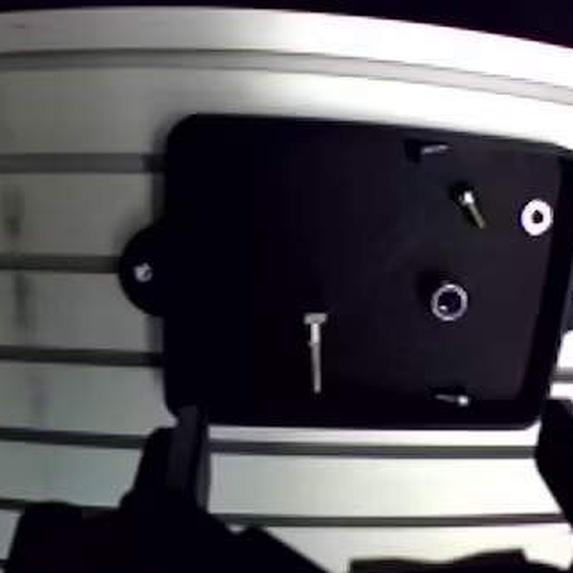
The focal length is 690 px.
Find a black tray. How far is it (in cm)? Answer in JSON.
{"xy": [272, 215], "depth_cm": 31.4}
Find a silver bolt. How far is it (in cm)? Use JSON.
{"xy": [316, 352], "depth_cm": 33.0}
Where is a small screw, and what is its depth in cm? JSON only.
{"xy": [466, 202], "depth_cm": 30.5}
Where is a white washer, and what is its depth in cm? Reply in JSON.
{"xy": [534, 216], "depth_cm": 31.5}
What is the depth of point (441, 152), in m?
0.303
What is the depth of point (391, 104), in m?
0.297
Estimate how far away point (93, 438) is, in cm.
37.0
